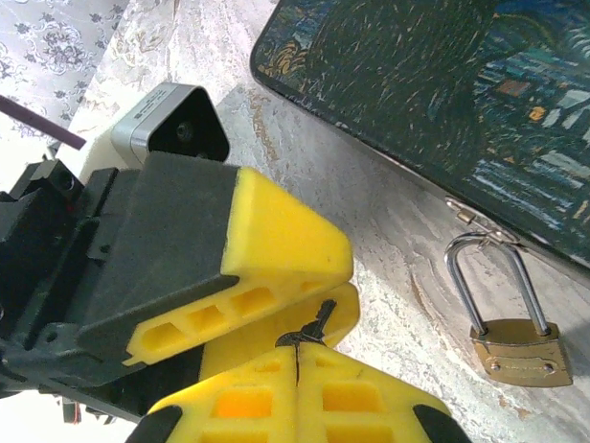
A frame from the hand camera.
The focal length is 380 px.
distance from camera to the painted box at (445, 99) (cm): 11
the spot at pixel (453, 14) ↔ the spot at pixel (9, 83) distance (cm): 57
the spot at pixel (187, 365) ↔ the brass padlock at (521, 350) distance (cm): 12
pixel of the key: (311, 330)
